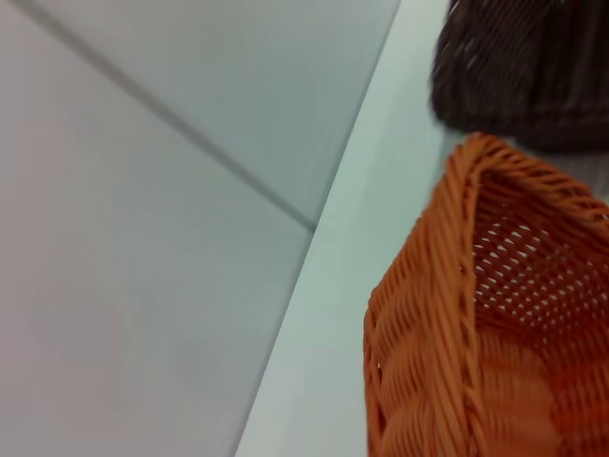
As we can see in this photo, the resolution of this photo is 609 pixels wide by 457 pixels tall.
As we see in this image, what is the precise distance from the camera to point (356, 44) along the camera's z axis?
550 mm

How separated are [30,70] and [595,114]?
325 mm

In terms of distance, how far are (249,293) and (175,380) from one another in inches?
3.77

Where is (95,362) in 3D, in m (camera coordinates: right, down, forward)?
(-0.153, 0.099, 0.441)

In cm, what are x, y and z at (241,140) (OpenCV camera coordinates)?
(-4.8, -7.6, 48.5)

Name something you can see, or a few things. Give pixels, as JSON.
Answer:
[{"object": "orange basket", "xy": [495, 333]}]

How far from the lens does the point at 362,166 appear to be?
52.9cm

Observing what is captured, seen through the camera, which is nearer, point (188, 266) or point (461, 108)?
point (461, 108)

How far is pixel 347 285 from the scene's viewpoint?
1.589 ft

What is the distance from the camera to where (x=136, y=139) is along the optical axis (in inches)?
16.78

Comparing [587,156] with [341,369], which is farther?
[341,369]

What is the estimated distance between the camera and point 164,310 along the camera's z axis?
1.561 ft

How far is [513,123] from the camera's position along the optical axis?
285 millimetres

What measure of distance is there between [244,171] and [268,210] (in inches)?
1.82

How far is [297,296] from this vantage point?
0.523 m

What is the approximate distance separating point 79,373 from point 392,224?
0.874 feet

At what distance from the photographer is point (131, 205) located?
443mm
